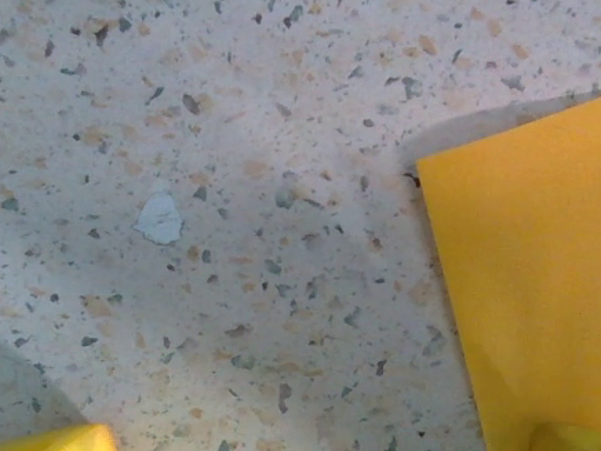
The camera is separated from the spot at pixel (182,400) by 9.1 cm.
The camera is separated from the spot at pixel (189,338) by 9.1 cm.
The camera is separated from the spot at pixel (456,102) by 9.0 cm.
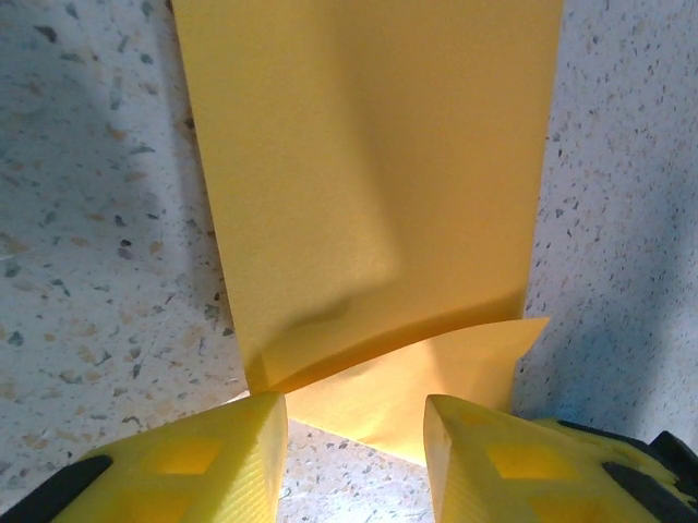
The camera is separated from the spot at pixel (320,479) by 12.1 cm.
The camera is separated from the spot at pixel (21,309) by 7.1 cm.
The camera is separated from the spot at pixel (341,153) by 9.5 cm.
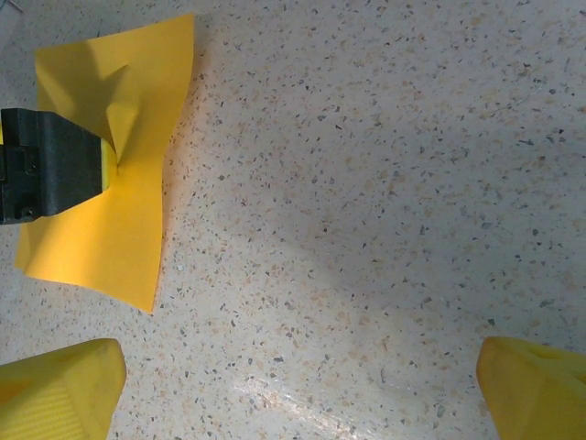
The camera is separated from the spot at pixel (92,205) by 26.6 cm.
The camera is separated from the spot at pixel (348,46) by 19.2 cm.
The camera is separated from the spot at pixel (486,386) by 9.0 cm.
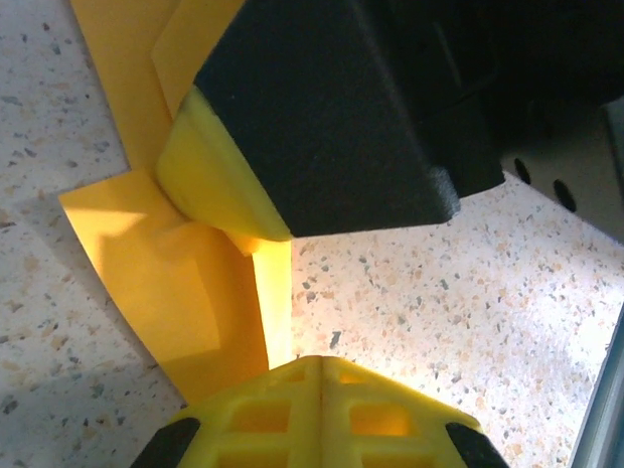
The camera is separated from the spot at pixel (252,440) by 5.8 cm.
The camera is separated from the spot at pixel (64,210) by 8.9 cm.
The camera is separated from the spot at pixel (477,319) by 14.1 cm.
